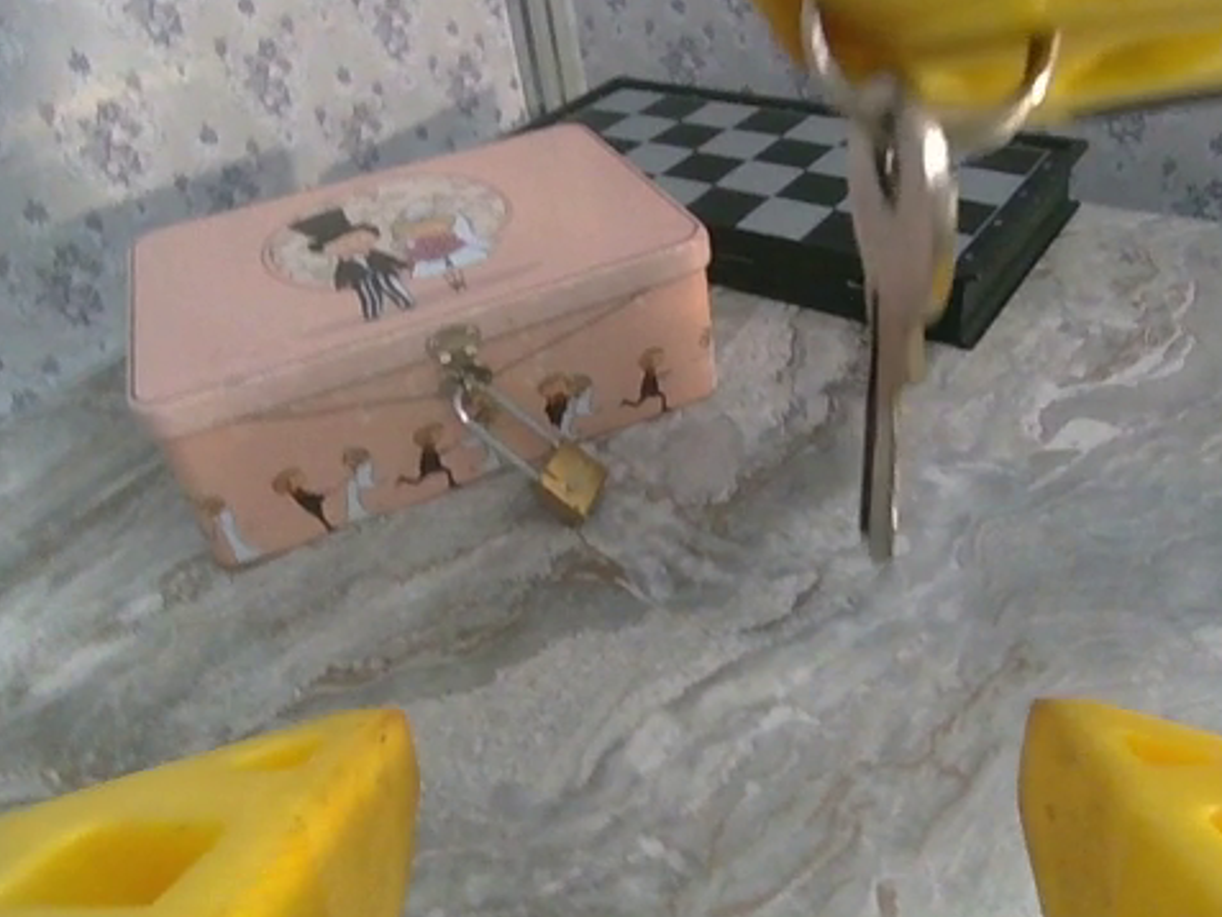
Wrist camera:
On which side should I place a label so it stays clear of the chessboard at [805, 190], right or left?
left
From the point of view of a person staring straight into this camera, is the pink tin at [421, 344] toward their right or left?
right
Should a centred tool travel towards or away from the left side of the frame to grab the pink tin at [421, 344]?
towards
